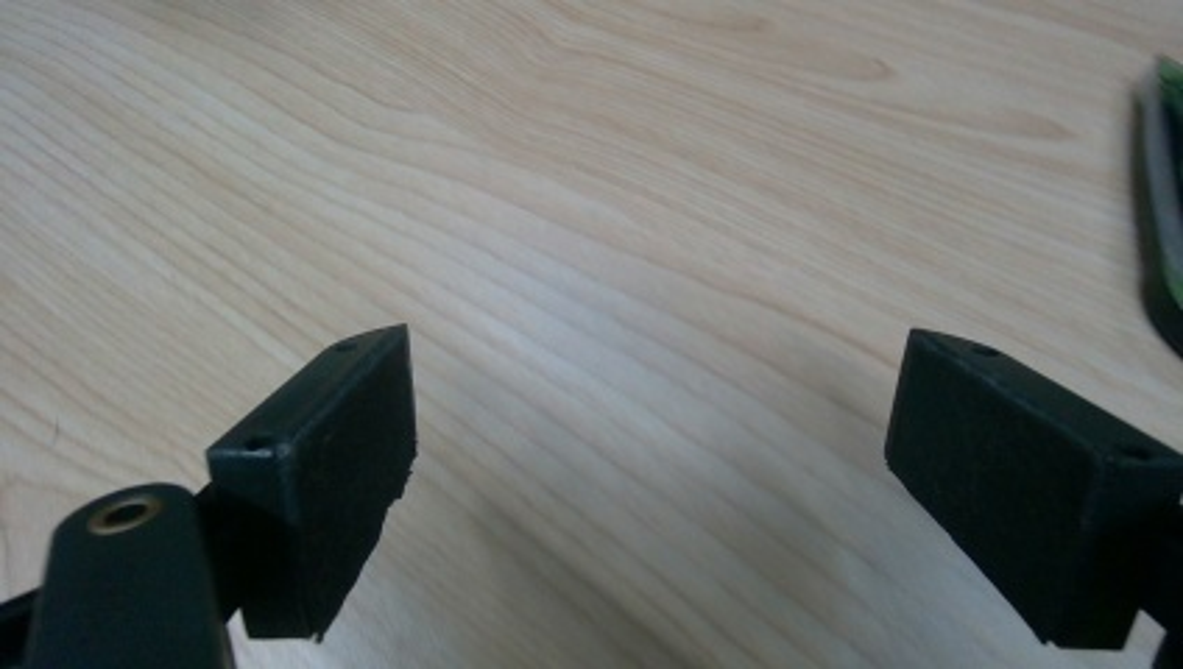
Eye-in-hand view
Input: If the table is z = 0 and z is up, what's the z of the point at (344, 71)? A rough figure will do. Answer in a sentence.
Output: Its height is 0 inches.
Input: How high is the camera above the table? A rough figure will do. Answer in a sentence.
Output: The camera is at 5 inches.
